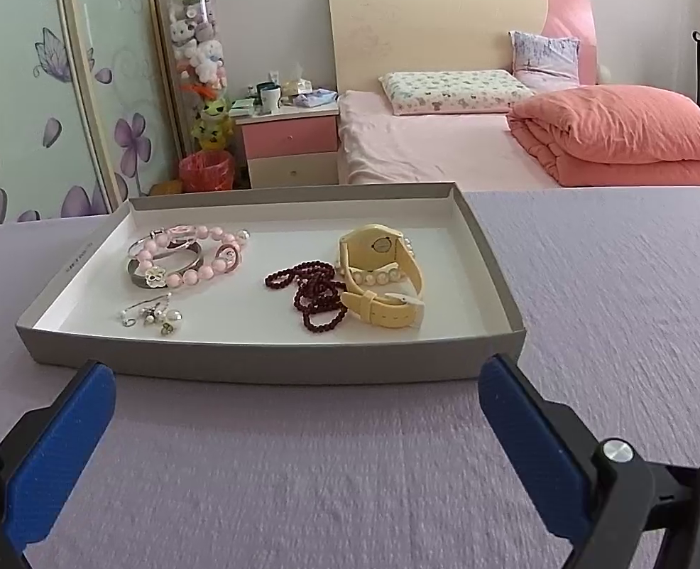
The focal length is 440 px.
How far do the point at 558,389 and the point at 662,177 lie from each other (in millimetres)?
1246

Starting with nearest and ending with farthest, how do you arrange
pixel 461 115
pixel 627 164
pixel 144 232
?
pixel 144 232 < pixel 627 164 < pixel 461 115

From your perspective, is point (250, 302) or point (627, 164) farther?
point (627, 164)

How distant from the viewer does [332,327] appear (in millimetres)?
287

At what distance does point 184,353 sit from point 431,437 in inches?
5.61

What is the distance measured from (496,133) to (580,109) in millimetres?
450

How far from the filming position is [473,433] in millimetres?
219

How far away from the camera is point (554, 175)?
1211 millimetres

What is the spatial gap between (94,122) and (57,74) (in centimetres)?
24.7

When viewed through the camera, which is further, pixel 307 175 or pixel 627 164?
pixel 307 175

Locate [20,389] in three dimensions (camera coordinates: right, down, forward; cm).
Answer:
(-22.3, 8.1, 23.5)

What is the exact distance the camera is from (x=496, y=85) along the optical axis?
174.1cm

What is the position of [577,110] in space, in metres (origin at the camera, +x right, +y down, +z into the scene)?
(0.679, -0.477, 1.080)

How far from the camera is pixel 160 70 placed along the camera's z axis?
6.203 ft

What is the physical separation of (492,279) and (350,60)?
1.996m

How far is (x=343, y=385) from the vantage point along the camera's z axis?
25.1 centimetres

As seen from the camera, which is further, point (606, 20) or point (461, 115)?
point (606, 20)

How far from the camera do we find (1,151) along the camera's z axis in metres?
0.846

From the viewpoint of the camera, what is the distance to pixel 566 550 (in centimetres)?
15.7

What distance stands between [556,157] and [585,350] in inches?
45.84

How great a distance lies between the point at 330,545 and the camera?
0.172m

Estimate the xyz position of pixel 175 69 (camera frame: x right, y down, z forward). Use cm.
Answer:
(-91.5, -113.0, 198.8)

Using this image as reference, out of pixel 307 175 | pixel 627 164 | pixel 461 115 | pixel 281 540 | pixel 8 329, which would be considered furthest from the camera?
pixel 307 175
